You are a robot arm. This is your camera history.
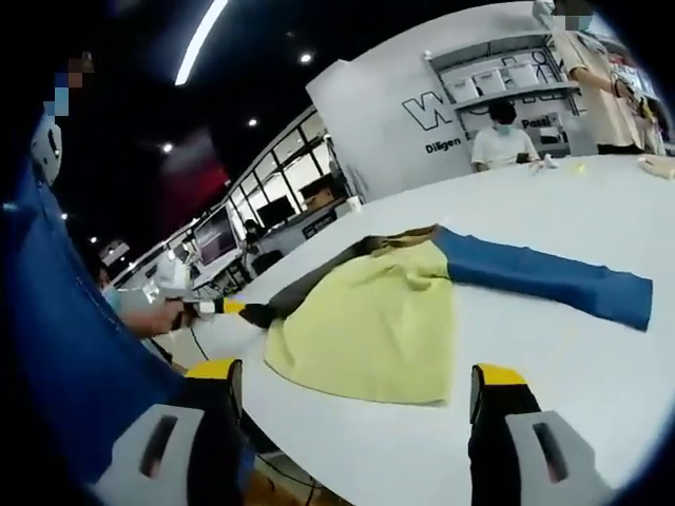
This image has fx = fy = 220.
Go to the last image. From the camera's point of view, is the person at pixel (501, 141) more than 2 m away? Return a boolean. False
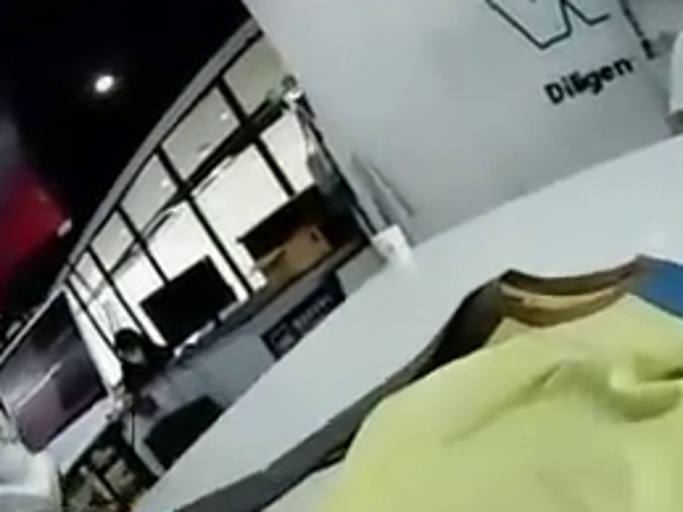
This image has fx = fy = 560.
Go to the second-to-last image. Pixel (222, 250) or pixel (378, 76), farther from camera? Given pixel (222, 250) and pixel (378, 76), the farther one from the lens is pixel (378, 76).
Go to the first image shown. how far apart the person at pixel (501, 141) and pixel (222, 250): Between the person at pixel (501, 141) and pixel (222, 250), the distance is 1.95 m.
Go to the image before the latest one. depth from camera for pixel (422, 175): Along the camera's viewing axis, pixel (422, 175) is 2.64 m out.
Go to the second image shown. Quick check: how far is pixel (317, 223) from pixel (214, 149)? Going straight from pixel (317, 223) to pixel (214, 149) covers 1.88 m.
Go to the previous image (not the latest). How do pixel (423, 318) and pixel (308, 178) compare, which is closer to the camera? Comparing pixel (423, 318) with pixel (308, 178), the nearer to the camera is pixel (423, 318).
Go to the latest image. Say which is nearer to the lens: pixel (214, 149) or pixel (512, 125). In the comparison between pixel (214, 149) and pixel (512, 125), the closer to the camera is pixel (512, 125).
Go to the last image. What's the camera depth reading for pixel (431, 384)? The depth of pixel (431, 384) is 0.48 m.
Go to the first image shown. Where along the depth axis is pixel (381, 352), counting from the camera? Pixel (381, 352) sits 0.25 m from the camera.
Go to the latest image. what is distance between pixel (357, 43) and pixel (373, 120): The straight-line distance between pixel (357, 43) and pixel (373, 120) is 0.46 m.
